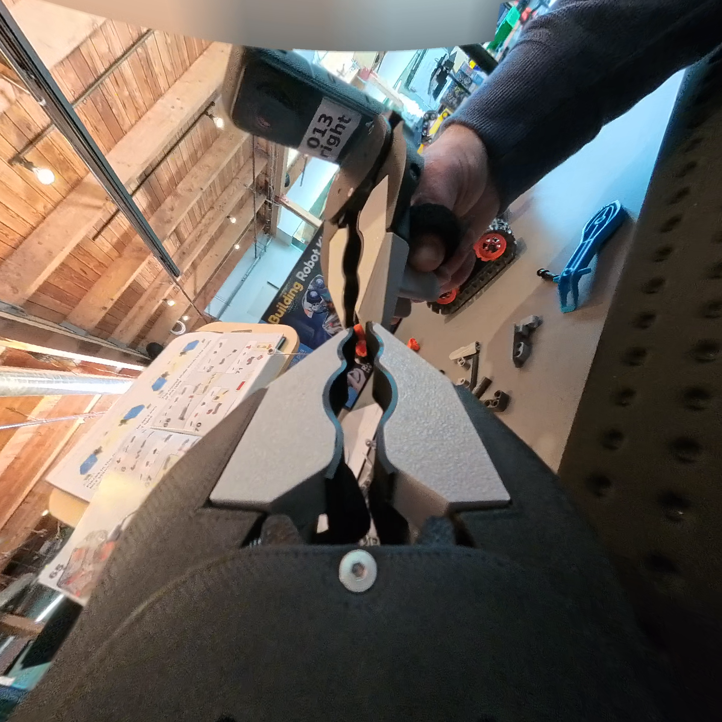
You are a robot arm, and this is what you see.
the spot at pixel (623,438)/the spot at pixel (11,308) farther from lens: The spot at pixel (11,308)
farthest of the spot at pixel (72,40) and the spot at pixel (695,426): The spot at pixel (72,40)
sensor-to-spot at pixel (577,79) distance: 19.0 cm
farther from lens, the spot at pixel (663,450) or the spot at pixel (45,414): The spot at pixel (45,414)
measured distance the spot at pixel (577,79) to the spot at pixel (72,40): 347.7 cm
